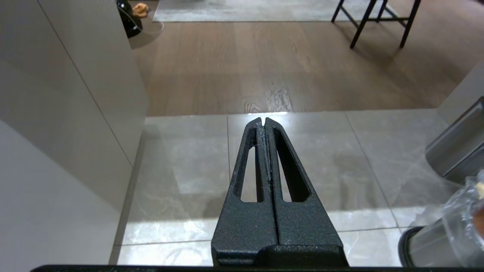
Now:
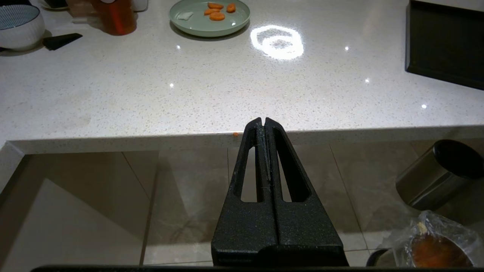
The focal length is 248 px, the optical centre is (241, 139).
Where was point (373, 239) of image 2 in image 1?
[404, 216]
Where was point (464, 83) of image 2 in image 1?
out of view
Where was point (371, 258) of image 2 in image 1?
[403, 238]
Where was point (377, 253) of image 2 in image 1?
[411, 232]
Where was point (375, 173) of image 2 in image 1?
[400, 143]
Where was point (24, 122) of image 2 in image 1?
out of view
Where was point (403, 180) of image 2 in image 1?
[435, 148]
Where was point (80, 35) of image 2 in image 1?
out of view
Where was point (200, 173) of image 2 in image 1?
[195, 142]
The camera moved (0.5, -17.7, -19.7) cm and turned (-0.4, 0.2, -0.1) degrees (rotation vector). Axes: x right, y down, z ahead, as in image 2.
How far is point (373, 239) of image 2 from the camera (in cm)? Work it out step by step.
Match in image 1: (404, 216)
Lens distortion: small
Without the rotation = (404, 216) rotated by (0.4, -0.2, 0.1) degrees = (402, 214)
Parallax in x = 402 - 373 = 29 px
Pixels from centre = 402 - 241 = 161 px
Depth = (focal length * move right - pixels from centre * move ahead) / parallax = (248 * 0.5 - 161 * (-19.7)) / 29 = (124 - (-3171.7)) / 29 = 3295.7 / 29 = 113.6 cm
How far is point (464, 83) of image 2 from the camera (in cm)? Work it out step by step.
Match in image 1: out of view, so can't triangulate
Estimated depth: about 47.8 cm
